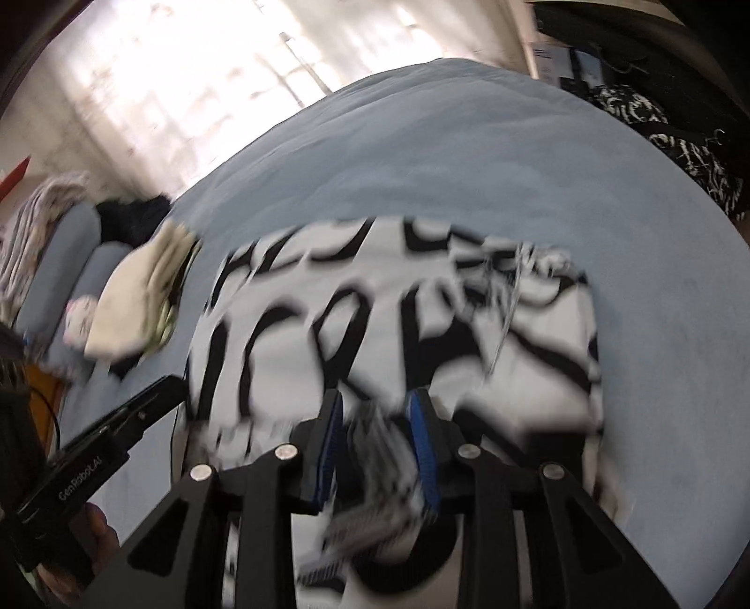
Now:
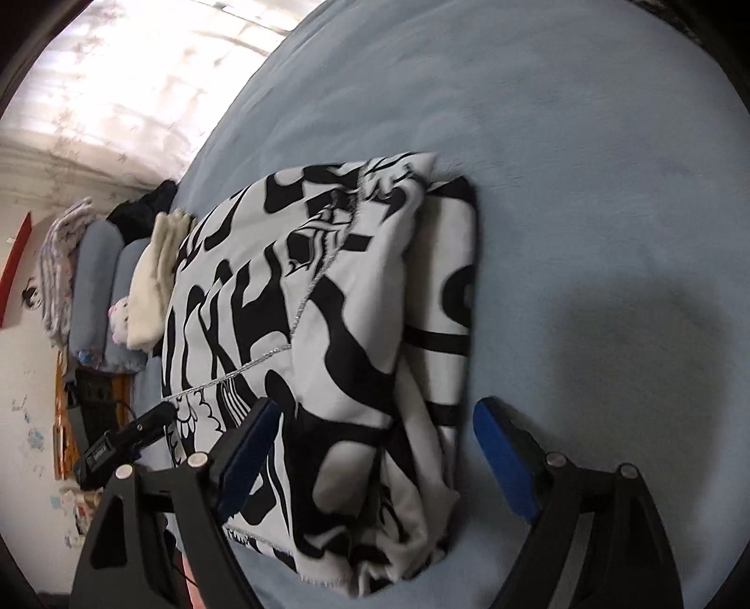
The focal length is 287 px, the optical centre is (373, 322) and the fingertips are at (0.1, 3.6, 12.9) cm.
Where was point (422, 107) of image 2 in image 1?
[525, 209]
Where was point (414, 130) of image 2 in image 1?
[521, 226]
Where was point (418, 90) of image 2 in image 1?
[518, 194]
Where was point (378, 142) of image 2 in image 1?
[485, 226]
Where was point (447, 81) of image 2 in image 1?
[545, 195]
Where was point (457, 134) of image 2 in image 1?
[566, 242]
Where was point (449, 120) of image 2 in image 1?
[554, 228]
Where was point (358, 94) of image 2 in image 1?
[450, 176]
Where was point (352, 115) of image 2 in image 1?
[447, 194]
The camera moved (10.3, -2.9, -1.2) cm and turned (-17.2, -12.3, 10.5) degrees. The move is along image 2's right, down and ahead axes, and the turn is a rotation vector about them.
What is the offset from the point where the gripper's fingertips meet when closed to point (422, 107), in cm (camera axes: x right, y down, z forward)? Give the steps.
Match in image 1: (525, 209)
Lens distortion: too large to triangulate
Depth: about 13.3 cm
Right of the camera: about 2.9 cm
Down from the camera: about -12.8 cm
From the fingertips = (right, down, depth) - fingertips = (2.9, -12.8, 13.3) - (0.1, 3.6, 12.9) = (2.8, -16.4, 0.4) cm
Between the fingers? no
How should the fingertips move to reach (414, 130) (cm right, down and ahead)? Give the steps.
Match in image 1: (521, 226)
Lens distortion: too large to triangulate
Depth: about 13.3 cm
Right of the camera: about 2.3 cm
Down from the camera: about -10.7 cm
From the fingertips = (right, down, depth) - fingertips = (2.3, -10.7, 13.3) - (0.1, 3.6, 12.9) = (2.2, -14.3, 0.4) cm
Between the fingers? no
